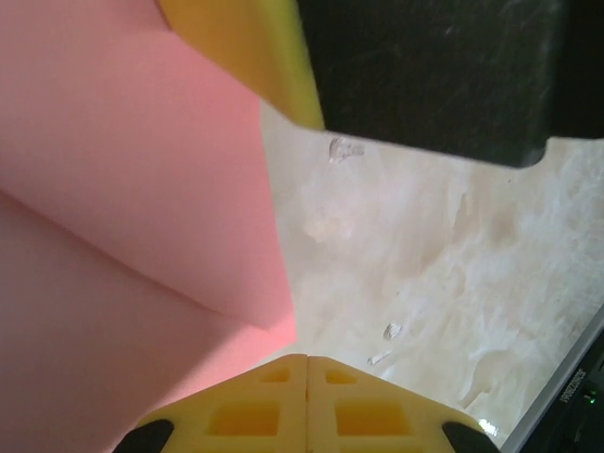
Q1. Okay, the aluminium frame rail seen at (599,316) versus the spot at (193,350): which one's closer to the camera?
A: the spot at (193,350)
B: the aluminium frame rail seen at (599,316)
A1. A

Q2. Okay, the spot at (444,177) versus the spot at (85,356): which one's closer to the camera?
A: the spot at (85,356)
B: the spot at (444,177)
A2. A

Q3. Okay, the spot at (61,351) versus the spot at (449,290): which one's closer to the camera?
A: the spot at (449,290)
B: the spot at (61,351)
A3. B

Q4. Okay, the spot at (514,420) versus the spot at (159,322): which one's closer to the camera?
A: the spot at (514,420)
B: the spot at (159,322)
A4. B

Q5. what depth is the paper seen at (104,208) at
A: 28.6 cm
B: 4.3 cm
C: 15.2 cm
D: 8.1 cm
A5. D

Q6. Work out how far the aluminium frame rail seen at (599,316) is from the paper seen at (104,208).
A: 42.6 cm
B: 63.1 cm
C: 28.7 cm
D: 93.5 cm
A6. A

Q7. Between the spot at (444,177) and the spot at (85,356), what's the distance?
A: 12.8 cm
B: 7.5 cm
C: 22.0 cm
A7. A

